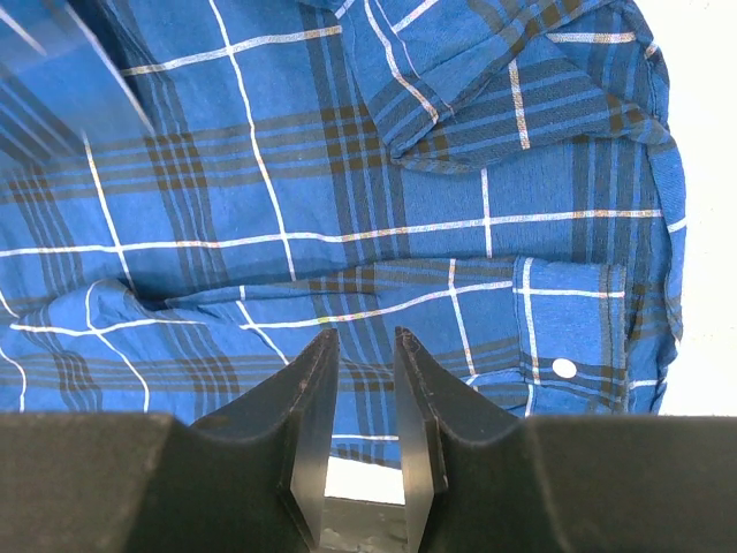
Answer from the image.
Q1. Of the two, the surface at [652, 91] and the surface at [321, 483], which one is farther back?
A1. The surface at [652, 91], by depth.

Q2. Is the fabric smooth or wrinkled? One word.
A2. Wrinkled

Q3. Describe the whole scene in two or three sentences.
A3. A blue plaid garment, probably a shirt, is spread over a white surface, with a cuff-like end and a small pale button at the lower right. Two dark gripper fingers come in from the bottom edge. A blurry piece of similar blue fabric is at the upper left.

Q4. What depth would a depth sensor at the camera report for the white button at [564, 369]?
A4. 253mm, roughly.

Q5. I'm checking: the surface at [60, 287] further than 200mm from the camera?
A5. Yes

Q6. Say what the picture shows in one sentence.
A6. A blue plaid garment with white and dark stripes lies rumpled on a white surface, with dark gripper fingers in front of it.

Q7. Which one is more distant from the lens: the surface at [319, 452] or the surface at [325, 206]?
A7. The surface at [325, 206] is deeper.

